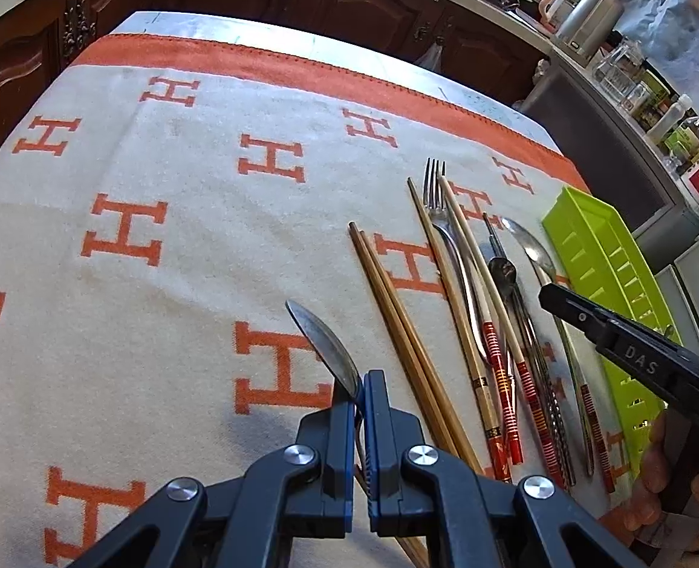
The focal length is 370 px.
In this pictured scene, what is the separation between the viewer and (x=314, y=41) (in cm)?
39.7

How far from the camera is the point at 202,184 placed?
0.689ft

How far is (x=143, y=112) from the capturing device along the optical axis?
0.741ft

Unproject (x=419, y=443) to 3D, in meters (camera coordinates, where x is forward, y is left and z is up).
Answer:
(0.086, -0.018, -0.040)

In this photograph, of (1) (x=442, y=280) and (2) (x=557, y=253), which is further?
(2) (x=557, y=253)

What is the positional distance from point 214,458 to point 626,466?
0.304 metres

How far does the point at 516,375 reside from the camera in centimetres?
21.9

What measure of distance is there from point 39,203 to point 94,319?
0.302ft

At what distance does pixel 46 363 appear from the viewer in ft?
0.410

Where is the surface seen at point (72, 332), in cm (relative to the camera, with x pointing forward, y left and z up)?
(13.8, 12.9, -2.2)

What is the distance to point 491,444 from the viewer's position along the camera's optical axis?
0.184 meters

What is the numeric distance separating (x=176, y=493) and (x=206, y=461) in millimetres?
83

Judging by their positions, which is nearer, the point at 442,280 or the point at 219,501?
the point at 219,501

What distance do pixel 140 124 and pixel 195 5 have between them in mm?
741

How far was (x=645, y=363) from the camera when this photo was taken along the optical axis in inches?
5.17

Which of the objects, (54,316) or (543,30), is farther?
(543,30)

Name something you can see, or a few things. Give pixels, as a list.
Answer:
- steel spoon [323, 345]

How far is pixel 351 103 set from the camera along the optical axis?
0.324m
